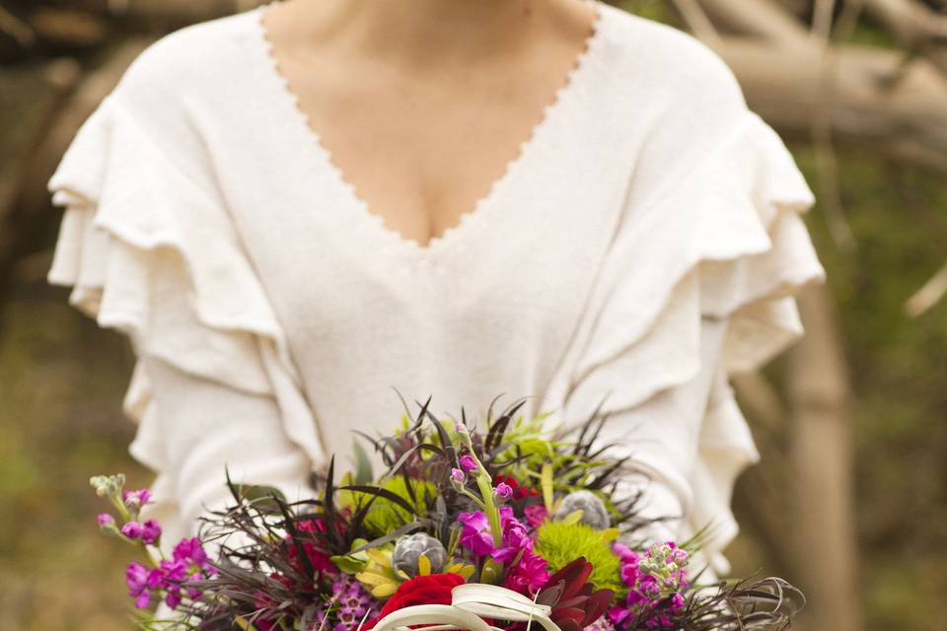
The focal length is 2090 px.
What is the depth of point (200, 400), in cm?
151.9
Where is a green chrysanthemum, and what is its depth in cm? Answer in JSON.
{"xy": [577, 546], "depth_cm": 122.1}
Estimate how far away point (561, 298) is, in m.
1.539
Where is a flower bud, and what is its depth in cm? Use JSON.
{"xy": [587, 509], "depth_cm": 127.0}
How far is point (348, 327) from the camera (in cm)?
153.0
